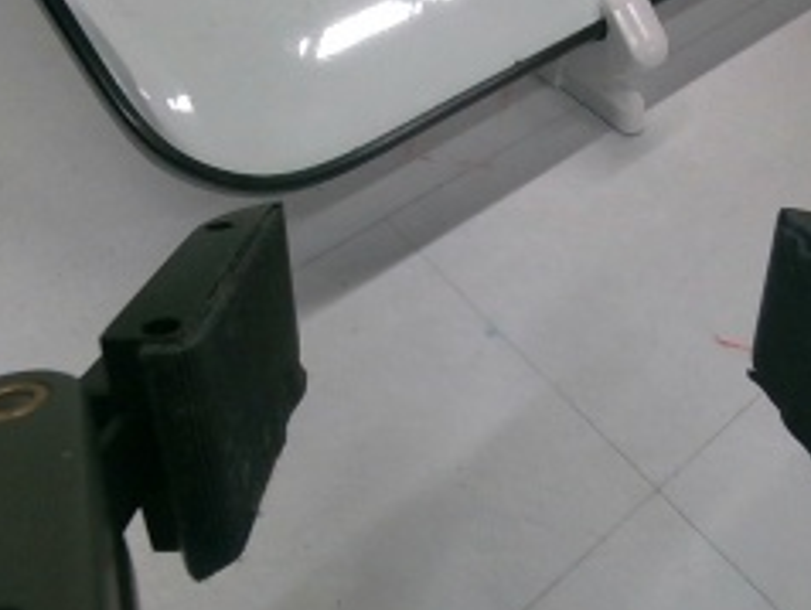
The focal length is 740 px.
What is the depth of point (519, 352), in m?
0.17
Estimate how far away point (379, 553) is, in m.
0.14
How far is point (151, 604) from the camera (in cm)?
13.4
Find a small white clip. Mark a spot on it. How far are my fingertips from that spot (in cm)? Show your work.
Where the fingertips would meet: at (516, 295), depth ≈ 10.8 cm
Small white clip: at (598, 73), depth ≈ 20.1 cm
Forward = object depth - fingertip depth = 20.1 - 10.8 = 9.3 cm
Right of the fingertips ≈ 2.6 cm
Down from the fingertips ≈ -6.5 cm
Straight-line distance = sqrt(forward^2 + right^2 + down^2) = sqrt(9.3^2 + 2.6^2 + (-6.5)^2) = 11.6 cm
